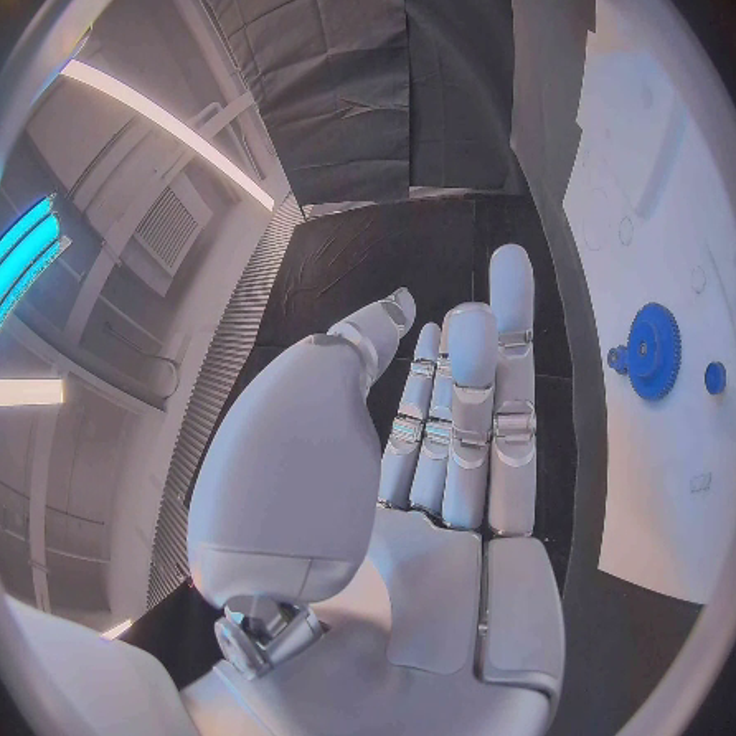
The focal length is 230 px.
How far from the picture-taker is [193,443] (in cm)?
98.7

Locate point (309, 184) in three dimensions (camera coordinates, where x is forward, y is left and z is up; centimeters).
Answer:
(108.1, 32.4, 83.3)

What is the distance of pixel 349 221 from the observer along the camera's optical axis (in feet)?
3.75

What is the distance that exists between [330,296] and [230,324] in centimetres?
73.6

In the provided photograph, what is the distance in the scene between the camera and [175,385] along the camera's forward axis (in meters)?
1.20

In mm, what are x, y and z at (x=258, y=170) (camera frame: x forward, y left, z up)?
(1848, 1137, 1671)

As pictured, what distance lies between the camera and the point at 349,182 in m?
1.04

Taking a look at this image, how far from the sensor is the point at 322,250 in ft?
3.69

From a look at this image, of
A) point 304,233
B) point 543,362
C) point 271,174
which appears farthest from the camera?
point 271,174

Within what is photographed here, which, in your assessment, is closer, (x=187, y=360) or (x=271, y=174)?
(x=187, y=360)

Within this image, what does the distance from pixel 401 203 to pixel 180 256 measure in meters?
1.65

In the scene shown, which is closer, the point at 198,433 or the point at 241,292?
the point at 198,433

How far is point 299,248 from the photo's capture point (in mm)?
1205

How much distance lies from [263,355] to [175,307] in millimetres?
1056

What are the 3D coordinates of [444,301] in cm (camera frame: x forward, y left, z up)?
(79.3, -28.5, 20.0)

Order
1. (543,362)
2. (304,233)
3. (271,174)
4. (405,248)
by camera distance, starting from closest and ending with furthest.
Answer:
(543,362), (405,248), (304,233), (271,174)

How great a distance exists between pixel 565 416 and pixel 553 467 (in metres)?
0.14

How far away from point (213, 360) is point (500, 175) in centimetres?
176.3

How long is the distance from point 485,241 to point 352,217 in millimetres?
715

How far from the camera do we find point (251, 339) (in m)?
1.11

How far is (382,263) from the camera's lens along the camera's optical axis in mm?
954

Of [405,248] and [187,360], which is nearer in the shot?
[405,248]

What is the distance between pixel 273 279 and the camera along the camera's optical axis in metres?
1.24
